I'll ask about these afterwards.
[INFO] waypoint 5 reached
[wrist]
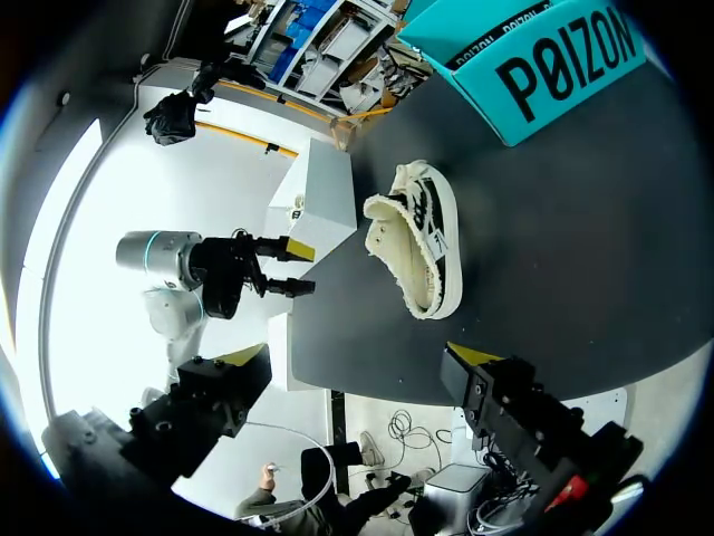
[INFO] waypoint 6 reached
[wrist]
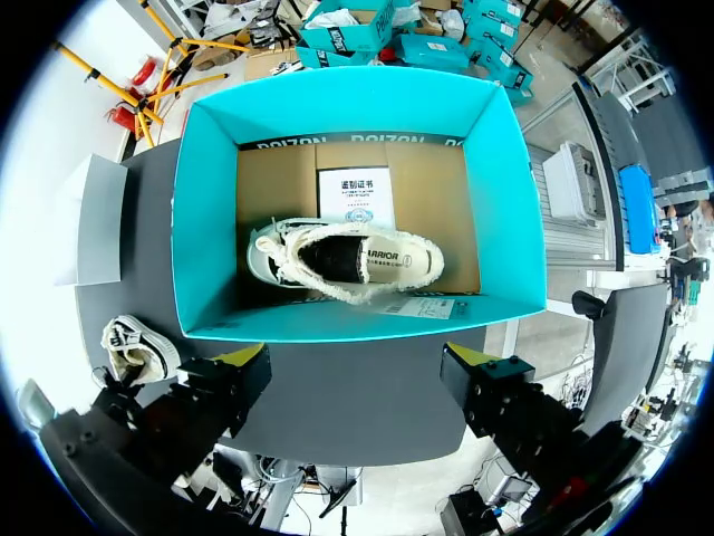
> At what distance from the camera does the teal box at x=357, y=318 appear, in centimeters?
about 23.9 centimeters
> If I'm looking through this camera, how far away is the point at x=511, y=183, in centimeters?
about 23.8 centimeters
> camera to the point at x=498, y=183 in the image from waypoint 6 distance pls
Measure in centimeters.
about 26.5 centimeters
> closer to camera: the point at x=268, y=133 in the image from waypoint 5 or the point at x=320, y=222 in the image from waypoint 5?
the point at x=320, y=222 in the image from waypoint 5
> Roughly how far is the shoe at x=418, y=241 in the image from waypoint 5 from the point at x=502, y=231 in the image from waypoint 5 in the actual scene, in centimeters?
about 11.7 centimeters
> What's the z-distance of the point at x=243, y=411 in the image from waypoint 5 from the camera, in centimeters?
about 8.3 centimeters
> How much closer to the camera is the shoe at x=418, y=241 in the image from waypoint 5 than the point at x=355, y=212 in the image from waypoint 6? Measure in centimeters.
6.3 centimeters
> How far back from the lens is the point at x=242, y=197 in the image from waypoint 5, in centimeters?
about 164.4 centimeters
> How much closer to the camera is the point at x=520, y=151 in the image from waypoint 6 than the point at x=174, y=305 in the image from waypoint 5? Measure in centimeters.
9.7 centimeters
